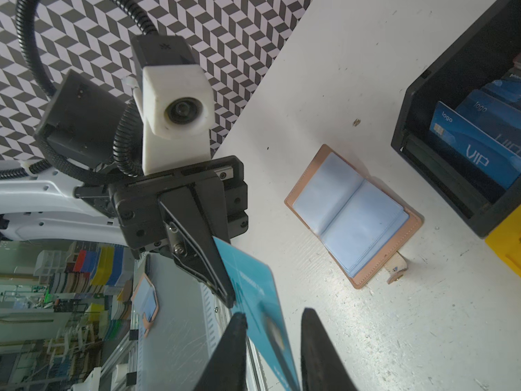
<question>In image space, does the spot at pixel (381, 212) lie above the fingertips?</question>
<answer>yes</answer>
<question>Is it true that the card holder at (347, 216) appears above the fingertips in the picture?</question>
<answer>yes</answer>
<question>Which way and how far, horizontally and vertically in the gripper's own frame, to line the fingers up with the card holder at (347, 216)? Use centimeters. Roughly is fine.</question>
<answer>12 centimeters to the right, then 7 centimeters down</answer>
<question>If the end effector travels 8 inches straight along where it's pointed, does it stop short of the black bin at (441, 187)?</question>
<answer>no</answer>
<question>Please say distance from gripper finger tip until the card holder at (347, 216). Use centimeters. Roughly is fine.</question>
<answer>24 centimeters</answer>
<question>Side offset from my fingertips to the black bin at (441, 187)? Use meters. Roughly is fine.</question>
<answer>0.16 meters to the right</answer>
